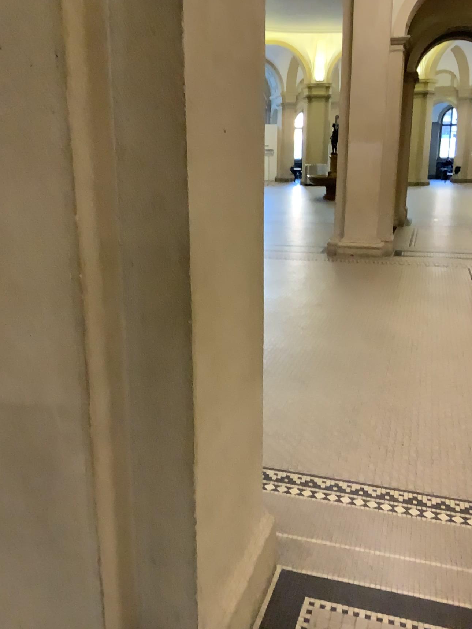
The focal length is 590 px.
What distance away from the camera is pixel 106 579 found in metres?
1.50

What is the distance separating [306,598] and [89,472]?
117cm

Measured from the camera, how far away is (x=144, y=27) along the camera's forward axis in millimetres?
1253

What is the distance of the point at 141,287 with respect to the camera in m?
1.43

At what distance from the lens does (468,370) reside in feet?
14.1

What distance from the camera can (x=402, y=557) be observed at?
2.37 metres

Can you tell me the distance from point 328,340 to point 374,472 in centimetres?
204

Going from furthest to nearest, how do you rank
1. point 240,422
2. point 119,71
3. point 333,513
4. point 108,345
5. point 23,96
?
point 333,513
point 240,422
point 108,345
point 119,71
point 23,96

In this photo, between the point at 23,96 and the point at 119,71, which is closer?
the point at 23,96

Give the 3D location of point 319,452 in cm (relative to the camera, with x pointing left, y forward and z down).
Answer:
(-45, 318, 75)

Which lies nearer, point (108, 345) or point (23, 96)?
point (23, 96)

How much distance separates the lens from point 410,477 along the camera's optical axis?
116 inches

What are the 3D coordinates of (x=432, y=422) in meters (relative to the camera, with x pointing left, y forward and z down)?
(-1.17, 3.50, 0.64)

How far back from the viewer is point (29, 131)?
1.20 m

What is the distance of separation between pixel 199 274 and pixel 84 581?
2.68 feet

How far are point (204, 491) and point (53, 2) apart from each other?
124cm

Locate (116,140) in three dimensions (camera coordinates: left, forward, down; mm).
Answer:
(274, 1338, -402)

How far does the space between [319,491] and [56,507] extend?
5.44ft

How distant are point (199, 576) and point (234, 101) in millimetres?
1330

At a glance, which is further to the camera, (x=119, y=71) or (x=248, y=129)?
(x=248, y=129)

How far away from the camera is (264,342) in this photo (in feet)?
15.9

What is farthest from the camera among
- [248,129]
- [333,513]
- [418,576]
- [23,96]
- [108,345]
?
[333,513]

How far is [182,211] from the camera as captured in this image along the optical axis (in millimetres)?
1352
